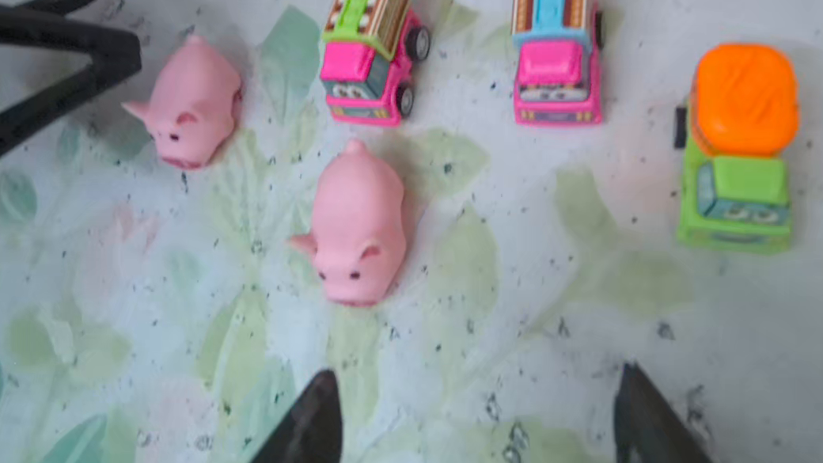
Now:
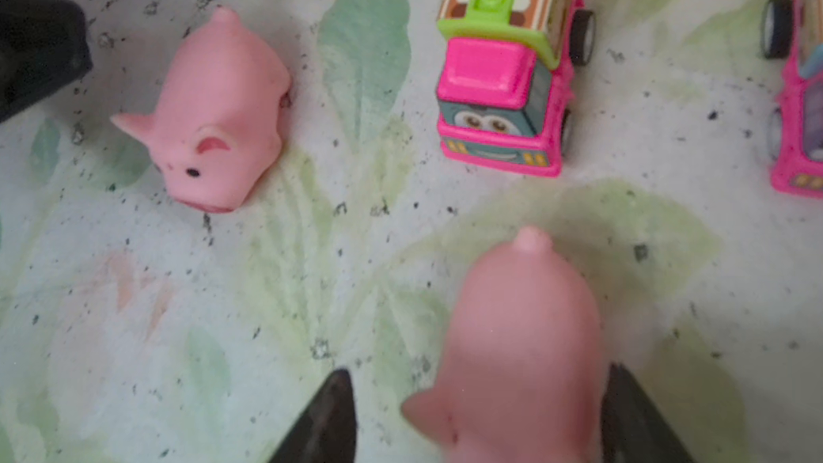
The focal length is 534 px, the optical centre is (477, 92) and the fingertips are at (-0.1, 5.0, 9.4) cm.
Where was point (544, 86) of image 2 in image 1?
[382, 69]
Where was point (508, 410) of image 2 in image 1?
[342, 227]
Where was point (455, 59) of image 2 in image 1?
[329, 56]
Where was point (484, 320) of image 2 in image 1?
[331, 189]
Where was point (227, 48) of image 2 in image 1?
[198, 59]
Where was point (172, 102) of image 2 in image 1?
[161, 93]
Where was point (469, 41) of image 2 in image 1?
[336, 44]
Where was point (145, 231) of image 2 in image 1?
[140, 188]
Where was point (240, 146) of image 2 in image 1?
[205, 120]
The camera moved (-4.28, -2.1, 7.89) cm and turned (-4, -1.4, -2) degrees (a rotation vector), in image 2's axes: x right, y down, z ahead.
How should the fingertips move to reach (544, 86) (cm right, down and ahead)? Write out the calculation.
Same point in image 1: (382, 69)
Lens distortion: small
With the camera's turn undone = (382, 69) rotated by (4, 1.4, 2) degrees = (396, 29)
Shift in x = 396 − 544 = -148 px
Pixels from centre = 396 − 477 = -81 px
Depth = (focal length × move right − pixels from centre × move ahead) ÷ shift = (534 × (-4.28) − (-81) × 7.89) ÷ (-148) = (-2285.52 − (-639.09)) ÷ (-148) = -1646.43 ÷ (-148) = 11.1 cm
Right of the camera = (x − centre x) × depth ÷ focal length = (544 − 477) × 11.1 ÷ 534 = 1.4 cm
Down from the camera = (y − centre y) × depth ÷ focal length = (86 − 92) × 11.1 ÷ 534 = -0.1 cm
Offset = (right, down, depth) − fingertips = (1.4, -0.1, 11.1) − (-0.1, 5.0, 9.4) = (1.5, -5.1, 1.7) cm
Between the fingers? no
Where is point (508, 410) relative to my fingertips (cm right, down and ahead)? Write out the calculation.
Same point in image 1: (342, 227)
Lens distortion: small
With the camera's turn undone = (342, 227) rotated by (4, 1.4, 2) degrees = (354, 183)
Shift in y = 183 − 410 = -227 px
Pixels from centre = 183 − 92 = 91 px
Depth = (focal length × move down − pixels from centre × move ahead) ÷ shift = (534 × (-2.1) − 91 × 7.89) ÷ (-227) = (-1121.4 − 717.99) ÷ (-227) = -1839.39 ÷ (-227) = 8.1 cm
Right of the camera ≈ 0.5 cm
Down from the camera ≈ 4.5 cm
Offset = (right, down, depth) − fingertips = (0.5, 4.5, 8.1) − (-0.1, 5.0, 9.4) = (0.6, -0.5, -1.3) cm
Between the fingers? maybe
